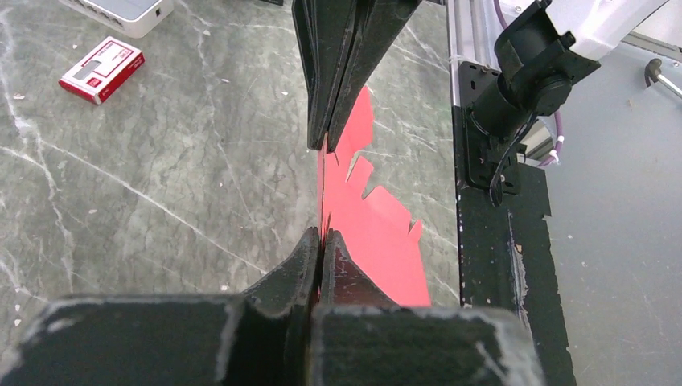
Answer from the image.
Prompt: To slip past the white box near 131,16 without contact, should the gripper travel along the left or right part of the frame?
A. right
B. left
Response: A

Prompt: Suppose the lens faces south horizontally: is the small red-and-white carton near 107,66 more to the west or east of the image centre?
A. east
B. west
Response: A

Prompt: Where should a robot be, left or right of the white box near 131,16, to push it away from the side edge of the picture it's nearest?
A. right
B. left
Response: B

